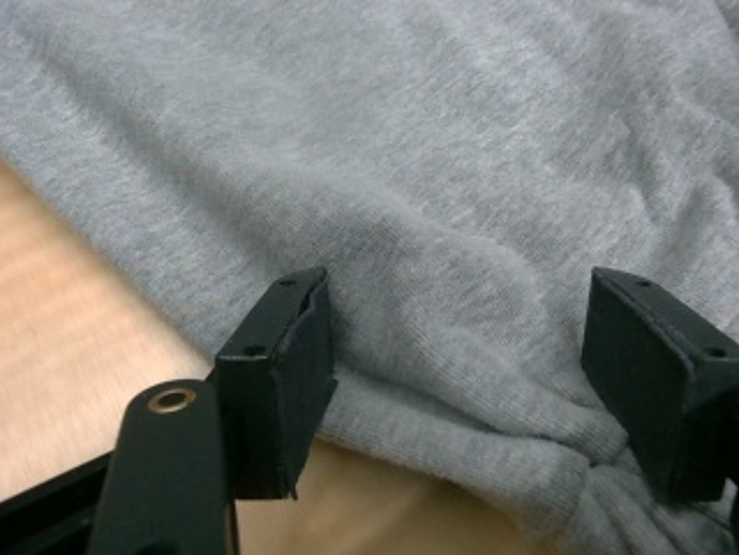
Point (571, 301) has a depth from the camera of 10 centimetres.
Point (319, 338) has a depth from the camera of 9 centimetres.
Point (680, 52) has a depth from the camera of 14 centimetres.
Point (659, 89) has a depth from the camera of 13 centimetres.
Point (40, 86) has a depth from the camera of 12 centimetres.
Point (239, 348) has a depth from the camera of 7 centimetres.
